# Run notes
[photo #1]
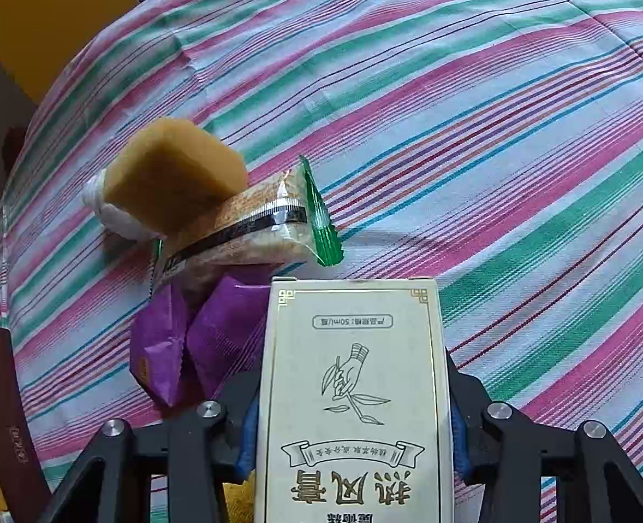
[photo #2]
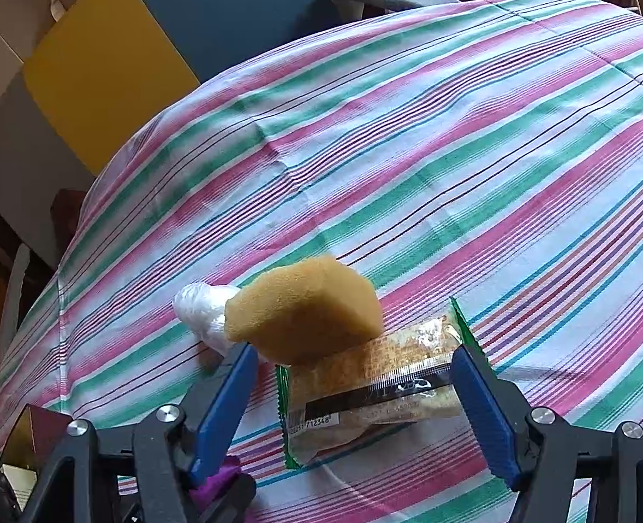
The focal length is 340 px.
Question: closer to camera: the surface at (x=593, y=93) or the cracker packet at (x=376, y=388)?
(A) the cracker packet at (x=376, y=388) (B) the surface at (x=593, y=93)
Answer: A

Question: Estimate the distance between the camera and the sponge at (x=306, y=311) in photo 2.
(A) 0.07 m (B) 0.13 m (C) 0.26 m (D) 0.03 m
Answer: B

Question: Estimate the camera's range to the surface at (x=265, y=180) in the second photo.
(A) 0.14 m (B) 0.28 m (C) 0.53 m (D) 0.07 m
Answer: B

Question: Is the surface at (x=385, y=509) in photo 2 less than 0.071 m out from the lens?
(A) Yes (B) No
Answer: B

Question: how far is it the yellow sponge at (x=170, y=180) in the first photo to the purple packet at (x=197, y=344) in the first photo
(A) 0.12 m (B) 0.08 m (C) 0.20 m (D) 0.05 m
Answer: B

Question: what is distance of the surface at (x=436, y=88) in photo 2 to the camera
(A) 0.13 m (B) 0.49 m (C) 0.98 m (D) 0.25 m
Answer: D

